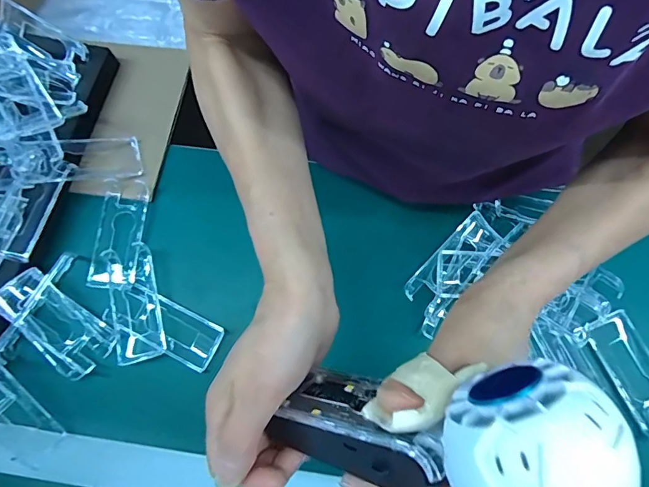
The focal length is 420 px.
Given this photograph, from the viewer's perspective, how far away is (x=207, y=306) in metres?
0.43

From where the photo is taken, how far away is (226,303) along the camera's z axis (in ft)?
1.43

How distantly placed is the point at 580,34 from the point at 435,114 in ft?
0.29

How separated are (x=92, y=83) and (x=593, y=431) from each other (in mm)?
533

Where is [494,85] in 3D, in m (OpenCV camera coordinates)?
(0.077, -0.071, 0.187)

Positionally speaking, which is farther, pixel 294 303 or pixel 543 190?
pixel 543 190

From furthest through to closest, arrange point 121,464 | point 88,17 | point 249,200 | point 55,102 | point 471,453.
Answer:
point 88,17, point 55,102, point 121,464, point 249,200, point 471,453

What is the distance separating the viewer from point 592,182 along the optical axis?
26.7 cm

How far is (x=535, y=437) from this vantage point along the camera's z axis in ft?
0.41

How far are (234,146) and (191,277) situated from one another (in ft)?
0.69

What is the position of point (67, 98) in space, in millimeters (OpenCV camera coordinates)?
(-269, -151, 462)

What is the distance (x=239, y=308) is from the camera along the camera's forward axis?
1.426 feet

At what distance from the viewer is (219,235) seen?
18.39 inches

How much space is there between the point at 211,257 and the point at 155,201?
8.5 cm

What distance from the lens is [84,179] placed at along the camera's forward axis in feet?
1.50

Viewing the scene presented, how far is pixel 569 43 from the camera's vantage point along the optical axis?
16.0 cm

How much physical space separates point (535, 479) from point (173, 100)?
494mm

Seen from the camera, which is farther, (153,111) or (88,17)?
(88,17)

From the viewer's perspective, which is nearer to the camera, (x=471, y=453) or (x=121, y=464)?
(x=471, y=453)

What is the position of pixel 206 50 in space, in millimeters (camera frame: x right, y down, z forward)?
(-75, -122, 274)

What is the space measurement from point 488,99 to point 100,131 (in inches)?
17.11

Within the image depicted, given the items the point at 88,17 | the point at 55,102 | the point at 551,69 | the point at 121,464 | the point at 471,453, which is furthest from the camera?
the point at 88,17

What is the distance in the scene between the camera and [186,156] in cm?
48.6
